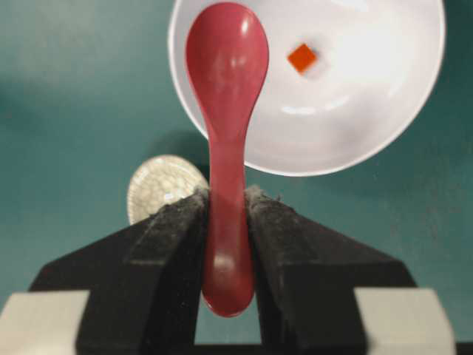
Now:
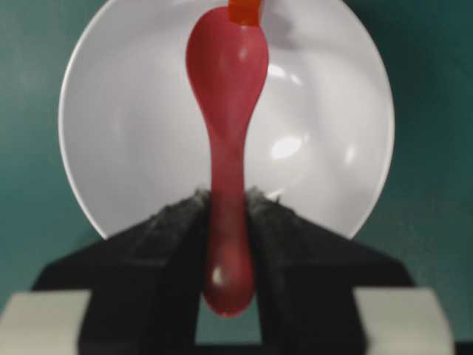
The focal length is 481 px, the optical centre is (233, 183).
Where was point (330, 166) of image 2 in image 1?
[382, 93]
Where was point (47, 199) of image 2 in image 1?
[136, 107]
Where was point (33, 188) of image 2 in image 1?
[126, 97]
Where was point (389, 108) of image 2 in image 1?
[438, 32]
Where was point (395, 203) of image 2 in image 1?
[432, 143]
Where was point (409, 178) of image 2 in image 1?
[447, 123]
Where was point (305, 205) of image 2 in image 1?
[356, 124]
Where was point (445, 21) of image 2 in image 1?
out of view
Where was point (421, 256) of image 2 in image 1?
[450, 193]
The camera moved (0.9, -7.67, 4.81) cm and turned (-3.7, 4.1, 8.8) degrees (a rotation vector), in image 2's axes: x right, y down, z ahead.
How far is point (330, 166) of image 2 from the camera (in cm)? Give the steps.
Match in image 1: (382, 93)
Lens distortion: small
Corrected for the turn = (382, 93) rotated by (3.7, -4.1, -8.8) degrees = (329, 43)
Parallax in y = 43 - 166 = -123 px
Pixels from centre = 43 - 183 = -140 px
Depth = (focal length · move down - pixels from centre · move ahead) / parallax = (481 · (-7.67) - (-140) · 4.81) / (-123) = (-3689.27 - (-673.4)) / (-123) = -3015.87 / (-123) = 24.5 cm
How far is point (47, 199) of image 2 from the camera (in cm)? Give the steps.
Match in image 1: (136, 107)
Lens distortion: small
Corrected for the turn = (136, 107) rotated by (3.7, -4.1, -8.8) degrees = (85, 92)
Parallax in y = 92 - 199 = -107 px
Pixels from centre = 92 - 183 = -91 px
Depth = (focal length · move down - pixels from centre · move ahead) / parallax = (481 · (-7.67) - (-91) · 4.81) / (-107) = (-3689.27 - (-437.71)) / (-107) = -3251.56 / (-107) = 30.4 cm
